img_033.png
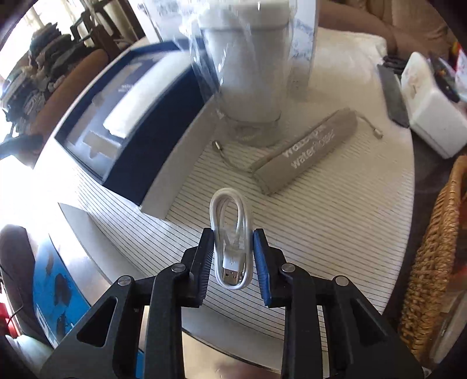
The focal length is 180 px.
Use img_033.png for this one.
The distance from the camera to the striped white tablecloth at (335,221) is six inches.
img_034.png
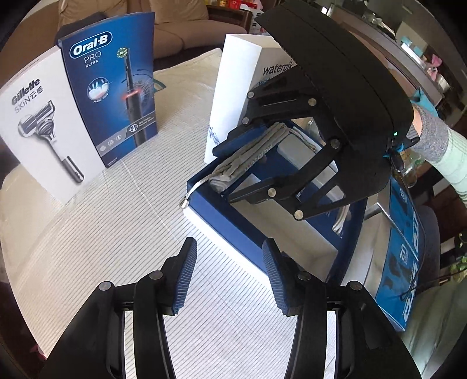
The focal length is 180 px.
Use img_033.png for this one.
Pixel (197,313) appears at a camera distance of five inches.
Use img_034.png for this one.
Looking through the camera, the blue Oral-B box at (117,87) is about six inches away.
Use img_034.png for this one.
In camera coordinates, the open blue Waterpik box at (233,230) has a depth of seven inches.
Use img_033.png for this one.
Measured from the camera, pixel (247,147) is eight inches away.
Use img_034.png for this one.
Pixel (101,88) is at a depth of six inches.
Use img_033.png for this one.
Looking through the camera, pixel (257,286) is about six inches away.
